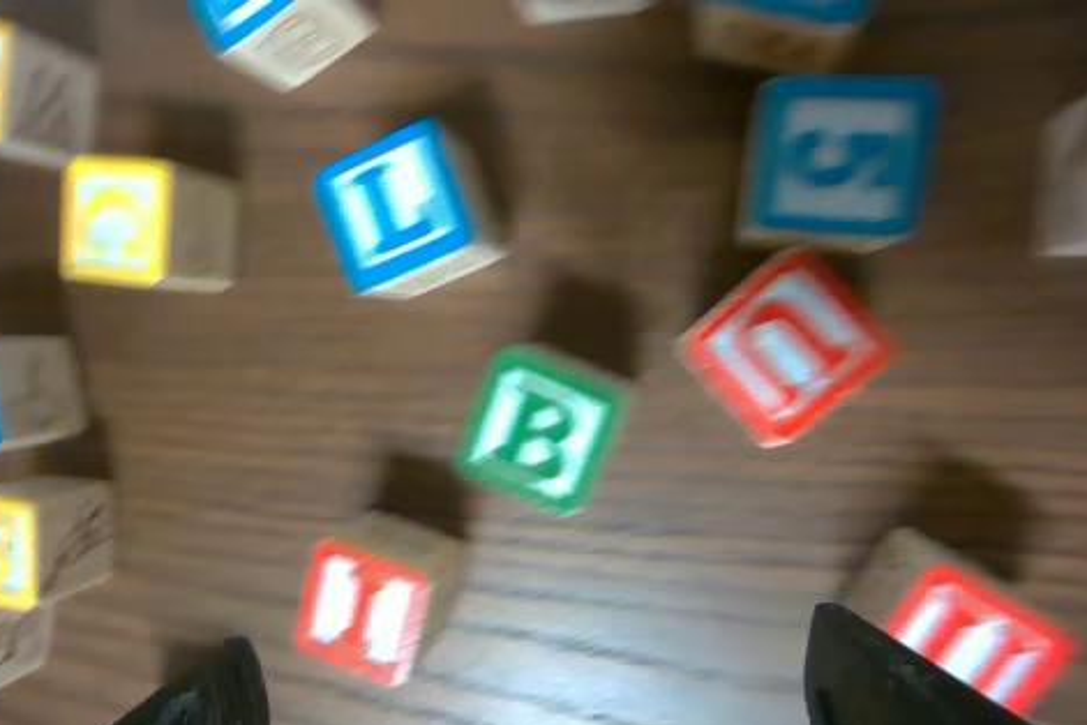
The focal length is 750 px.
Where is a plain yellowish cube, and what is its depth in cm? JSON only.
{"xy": [146, 208], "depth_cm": 18.4}
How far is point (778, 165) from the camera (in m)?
0.148
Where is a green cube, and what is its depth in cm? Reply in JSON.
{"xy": [552, 402], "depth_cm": 16.4}
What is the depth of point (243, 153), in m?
0.209
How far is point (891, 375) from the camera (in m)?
0.174
